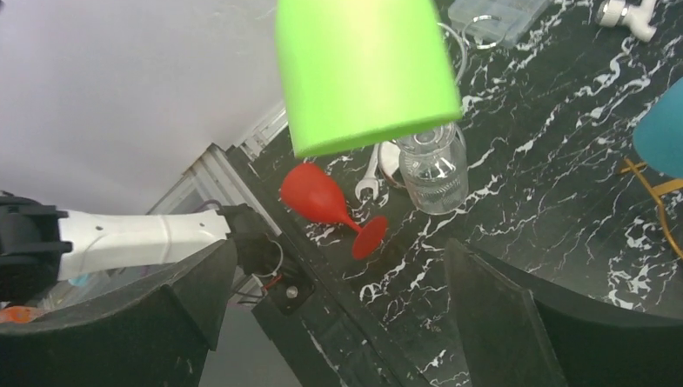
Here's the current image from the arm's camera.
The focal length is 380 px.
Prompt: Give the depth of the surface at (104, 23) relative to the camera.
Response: approx. 22.3 inches

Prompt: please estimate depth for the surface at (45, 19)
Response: approx. 20.5 inches

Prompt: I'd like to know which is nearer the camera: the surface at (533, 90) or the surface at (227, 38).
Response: the surface at (533, 90)

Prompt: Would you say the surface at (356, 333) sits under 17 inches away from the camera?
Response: no

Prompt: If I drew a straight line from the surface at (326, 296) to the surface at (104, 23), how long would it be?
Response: approx. 21.0 inches

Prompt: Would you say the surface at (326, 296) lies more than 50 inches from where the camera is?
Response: no

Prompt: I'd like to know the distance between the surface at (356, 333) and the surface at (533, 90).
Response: approx. 18.7 inches

